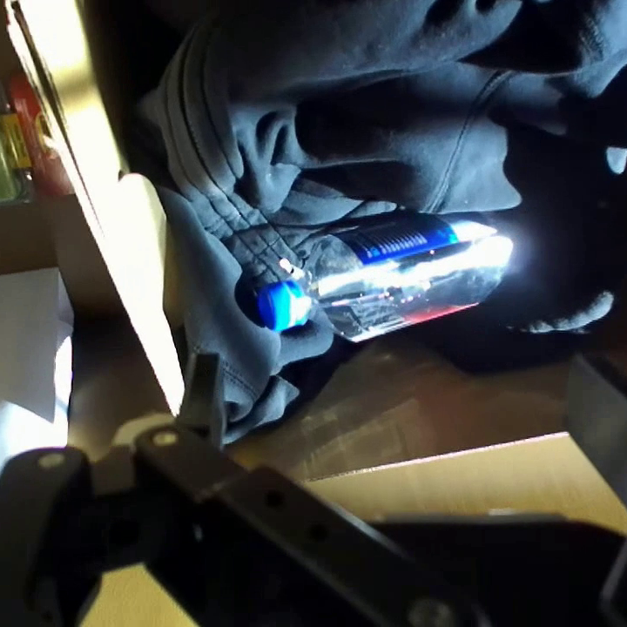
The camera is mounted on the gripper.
### How wide is the blue cap, for grasping purposes? Write numbers in words.
Three centimetres

### the depth at the blue label? Write numbers in words.
Forty-two centimetres

### What distance separates the blue cap at (281, 299) from the dark cloth at (340, 110)? Write numbers in words.
Twelve centimetres

